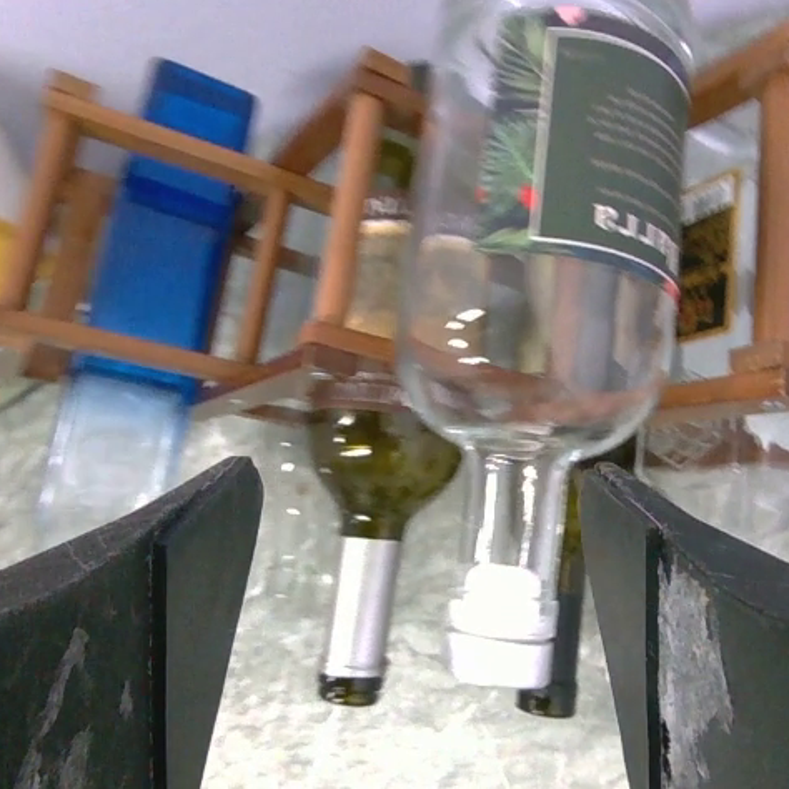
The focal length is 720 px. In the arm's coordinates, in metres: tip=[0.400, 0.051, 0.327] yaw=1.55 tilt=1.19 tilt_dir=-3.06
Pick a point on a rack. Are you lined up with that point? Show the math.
Rack: at (779, 380)
Where the gripper would land if it went straight down: (497, 521)
Error right in the image ~ 0.085 m
Error up in the image ~ 0.039 m
Image right, in the arm's axes = (cos(yaw), sin(yaw)) = (cos(1.55), sin(1.55)) = (0.021, 1.000)
Image up, in the arm's axes = (-sin(yaw), cos(yaw)) = (-1.000, 0.021)
Move = error right * image right + error up * image up = 0.085 * (0.021, 1.000) + 0.039 * (-1.000, 0.021) = (-0.037, 0.086) m
Goal = tip + move = (0.400, 0.051) + (-0.037, 0.086) = (0.363, 0.137) m
Length of the move = sqrt((-0.037)**2 + 0.086**2) = 0.094 m
Lined up (within 0.02 m)? 0.094 >= 0.02, so no
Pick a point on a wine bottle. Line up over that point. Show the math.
Wine bottle: at (550, 182)
Where the gripper would land if it went straight down: (497, 521)
Error right in the image ~ 0.025 m
Error up in the image ~ 0.090 m
Image right, in the arm's axes = (cos(yaw), sin(yaw)) = (cos(1.55), sin(1.55)) = (0.021, 1.000)
Image up, in the arm's axes = (-sin(yaw), cos(yaw)) = (-1.000, 0.021)
Move = error right * image right + error up * image up = 0.025 * (0.021, 1.000) + 0.090 * (-1.000, 0.021) = (-0.089, 0.027) m
Goal = tip + move = (0.400, 0.051) + (-0.089, 0.027) = (0.311, 0.078) m
Length of the move = sqrt((-0.089)**2 + 0.027**2) = 0.093 m
Already lined up (within 0.02 m)? 0.093 >= 0.02, so no
